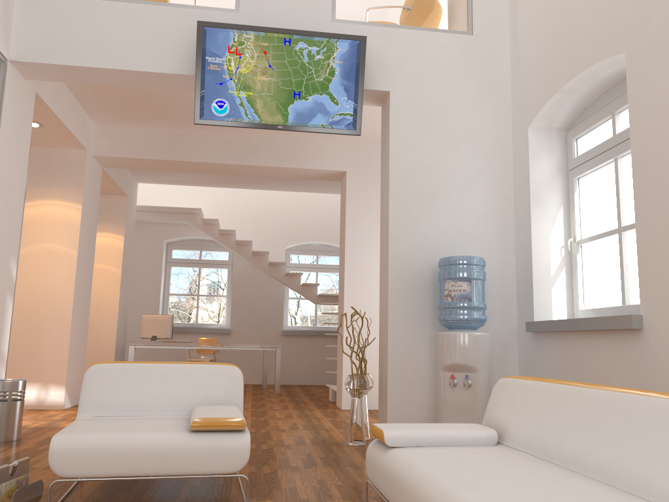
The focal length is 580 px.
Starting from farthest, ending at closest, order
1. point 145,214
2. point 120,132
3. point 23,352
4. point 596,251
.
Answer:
point 145,214
point 120,132
point 23,352
point 596,251

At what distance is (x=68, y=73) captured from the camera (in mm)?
4887

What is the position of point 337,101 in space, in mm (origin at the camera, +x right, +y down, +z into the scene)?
(25, -1255, 4872)

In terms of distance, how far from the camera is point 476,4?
533cm

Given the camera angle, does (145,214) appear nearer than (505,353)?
No

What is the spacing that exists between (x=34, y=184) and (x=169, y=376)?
4452 millimetres

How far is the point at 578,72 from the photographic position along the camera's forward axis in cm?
413

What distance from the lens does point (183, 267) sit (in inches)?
442

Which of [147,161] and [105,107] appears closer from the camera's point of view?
[105,107]

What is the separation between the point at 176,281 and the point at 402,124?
9030 millimetres

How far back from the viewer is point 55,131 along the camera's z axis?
248 inches

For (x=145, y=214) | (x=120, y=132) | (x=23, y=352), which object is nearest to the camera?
(x=23, y=352)

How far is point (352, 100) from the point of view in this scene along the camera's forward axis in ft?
16.0

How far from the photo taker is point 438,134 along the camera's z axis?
5.09 meters

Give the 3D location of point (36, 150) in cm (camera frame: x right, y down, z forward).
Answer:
(-349, -119, 680)

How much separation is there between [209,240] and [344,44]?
720 cm

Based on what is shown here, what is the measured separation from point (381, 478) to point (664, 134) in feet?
7.93

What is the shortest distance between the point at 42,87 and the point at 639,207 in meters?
5.11

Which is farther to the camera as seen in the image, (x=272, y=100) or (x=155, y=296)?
(x=155, y=296)

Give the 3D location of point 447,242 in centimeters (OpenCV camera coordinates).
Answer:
(97, -7, 494)

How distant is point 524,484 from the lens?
1.86 metres

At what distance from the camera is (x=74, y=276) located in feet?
21.8

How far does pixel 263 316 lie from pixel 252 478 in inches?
299
